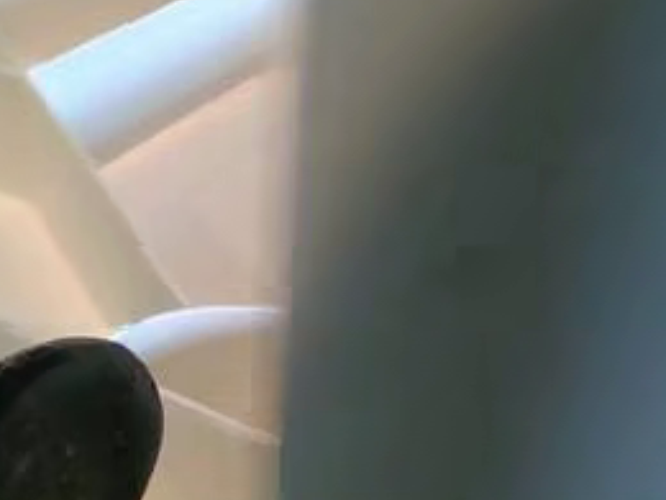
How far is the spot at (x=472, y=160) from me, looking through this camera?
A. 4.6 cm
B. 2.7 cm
A. 4.6 cm
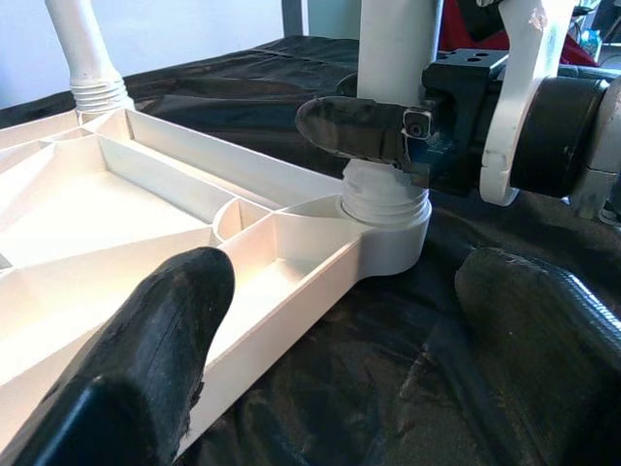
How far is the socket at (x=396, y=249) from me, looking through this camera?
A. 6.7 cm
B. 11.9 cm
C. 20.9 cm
C. 20.9 cm
